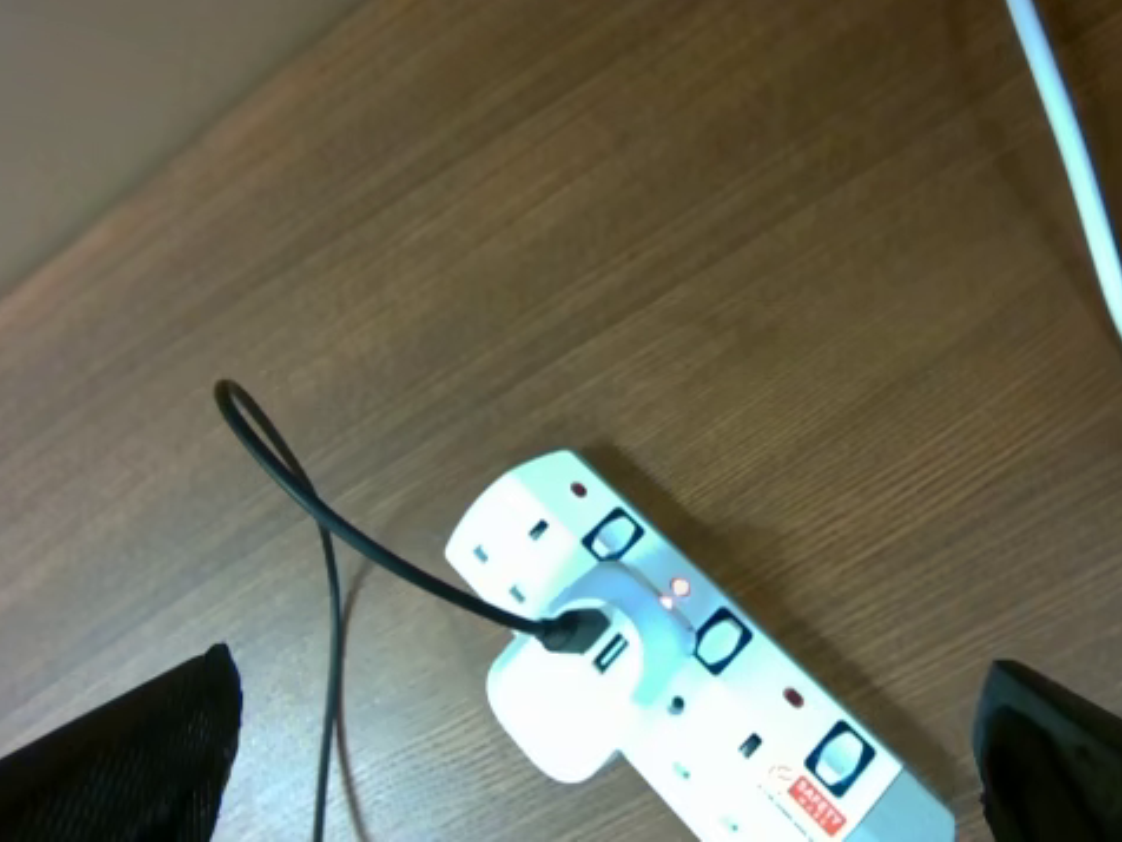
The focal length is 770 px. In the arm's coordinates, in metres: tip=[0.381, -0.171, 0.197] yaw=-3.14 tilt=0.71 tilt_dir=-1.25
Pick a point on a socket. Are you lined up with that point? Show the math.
Socket: at (769, 704)
Going straight down, the gripper lands at: (745, 640)
Error right in the image ≈ 0.008 m
Error up in the image ≈ -0.020 m
Image right, in the arm's axes = (cos(yaw), sin(yaw)) = (cos(-3.14), sin(-3.14)) = (-1.000, -0.002)
Image up, in the arm's axes = (-sin(yaw), cos(yaw)) = (0.002, -1.000)
Move = error right * image right + error up * image up = 0.008 * (-1.000, -0.002) + (-0.020) * (0.002, -1.000) = (-0.008, 0.020) m
Target = tip + move = (0.381, -0.171) + (-0.008, 0.020) = (0.373, -0.151) m
Distance to move = sqrt((-0.008)^2 + 0.020^2) = 0.022 m
Lined up (within 0.02 m)? 0.022 >= 0.02, so no
